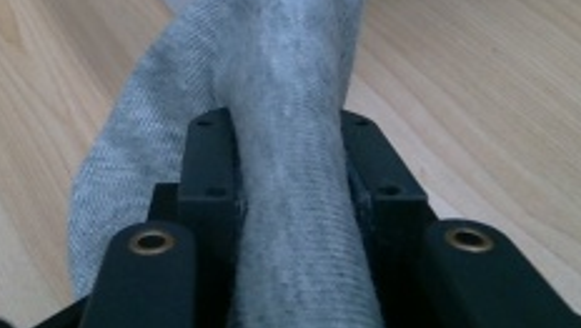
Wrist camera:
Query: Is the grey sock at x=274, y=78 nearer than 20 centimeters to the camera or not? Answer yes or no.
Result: yes
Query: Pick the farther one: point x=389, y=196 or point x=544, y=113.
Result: point x=544, y=113
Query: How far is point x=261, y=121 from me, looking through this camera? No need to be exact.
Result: 9 centimeters
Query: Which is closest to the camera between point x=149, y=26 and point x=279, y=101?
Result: point x=279, y=101
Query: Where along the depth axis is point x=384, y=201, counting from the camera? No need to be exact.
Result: 8 centimeters
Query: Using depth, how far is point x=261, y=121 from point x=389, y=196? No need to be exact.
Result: 2 centimeters
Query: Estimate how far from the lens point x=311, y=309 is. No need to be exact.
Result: 7 centimeters
